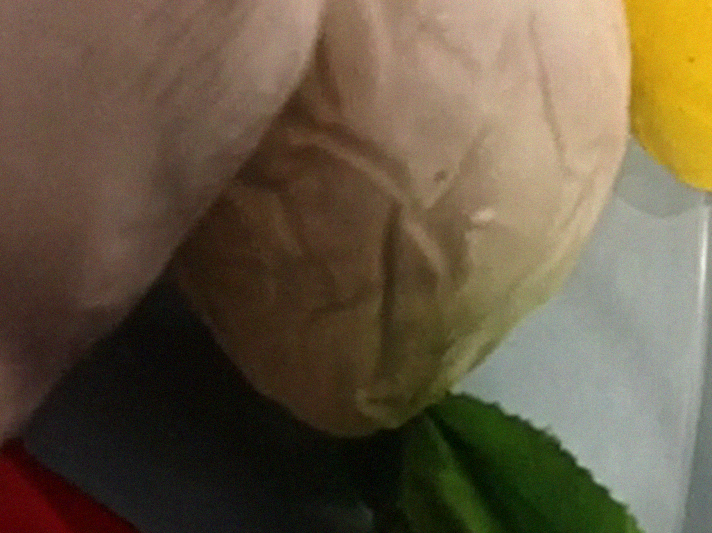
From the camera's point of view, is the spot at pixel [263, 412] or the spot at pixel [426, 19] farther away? The spot at pixel [263, 412]
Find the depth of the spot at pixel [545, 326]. 12.0 centimetres
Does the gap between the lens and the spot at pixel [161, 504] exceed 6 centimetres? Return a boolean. True
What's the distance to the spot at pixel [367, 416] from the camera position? 7.5 centimetres
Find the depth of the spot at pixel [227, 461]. 9.7 centimetres
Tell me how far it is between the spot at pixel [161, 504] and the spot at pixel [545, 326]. 6.5 centimetres
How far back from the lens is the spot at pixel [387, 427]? 7.8 centimetres
